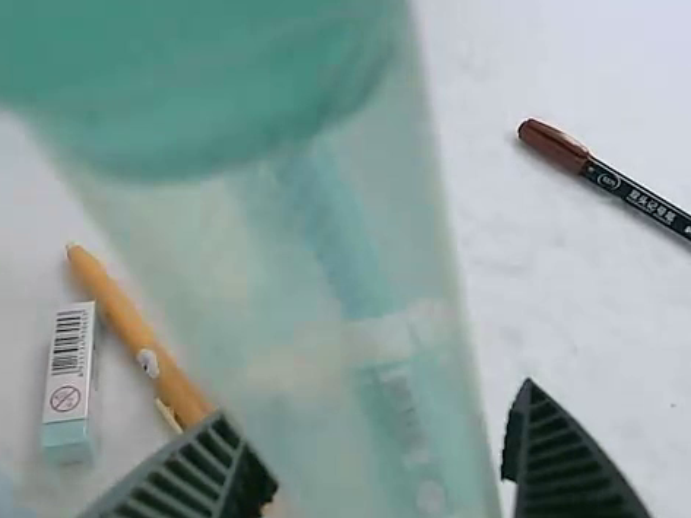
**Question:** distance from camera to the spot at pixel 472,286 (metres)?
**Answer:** 0.270 m

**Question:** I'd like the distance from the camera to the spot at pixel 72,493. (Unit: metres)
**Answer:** 0.217 m

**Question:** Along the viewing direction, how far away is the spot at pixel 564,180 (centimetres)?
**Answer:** 30.7 cm

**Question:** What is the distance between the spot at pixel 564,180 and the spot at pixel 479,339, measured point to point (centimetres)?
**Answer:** 9.7 cm

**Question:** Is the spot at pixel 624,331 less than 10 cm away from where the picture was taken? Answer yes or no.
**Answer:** no

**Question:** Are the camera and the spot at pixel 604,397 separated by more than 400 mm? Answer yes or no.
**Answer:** no

